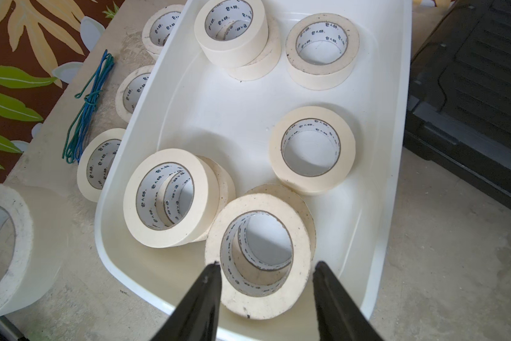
In the camera image, which side of the art tape roll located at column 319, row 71 is the gripper on: left or right? -> Left.
Would a person carrying the art tape roll over to the shallow white plastic storage box located at column 209, row 115 have to move it toward the right or the left side of the photo? -> Left.
For the gripper to back away from the art tape roll, is the correct image-space direction up or down? -> Down.
